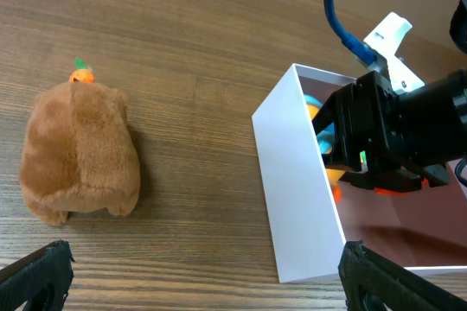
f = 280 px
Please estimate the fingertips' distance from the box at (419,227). 31.8 cm
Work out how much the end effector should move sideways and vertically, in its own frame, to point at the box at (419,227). right by 23.4 cm, then down by 13.3 cm
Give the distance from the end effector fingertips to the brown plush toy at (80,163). 11.4 cm
